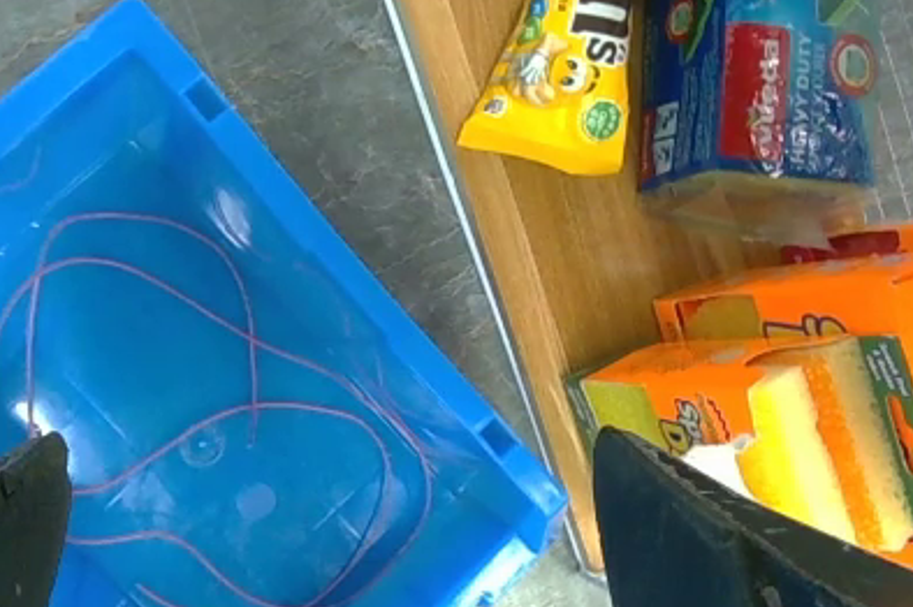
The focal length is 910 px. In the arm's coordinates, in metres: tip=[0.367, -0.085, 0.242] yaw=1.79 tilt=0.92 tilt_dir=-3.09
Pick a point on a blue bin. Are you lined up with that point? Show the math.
Blue bin: pixel (344, 476)
Spot straight below the gripper: (217, 407)
Error right in the picture ≈ 0.054 m
Error up in the picture ≈ -0.030 m
Picture right, in the arm's axes = (cos(yaw), sin(yaw)) = (cos(1.79), sin(1.79)) = (-0.217, 0.976)
Picture up, in the arm's axes = (-sin(yaw), cos(yaw)) = (-0.976, -0.217)
Move = error right × picture right + error up × picture up = 0.054 × (-0.217, 0.976) + (-0.030) × (-0.976, -0.217) = (0.018, 0.059) m
Goal = tip + move = (0.367, -0.085) + (0.018, 0.059) = (0.385, -0.026) m
Length of the move = √(0.018² + 0.059²) = 0.062 m
Lined up (within 0.02 m)? 0.062 ≥ 0.02, so no
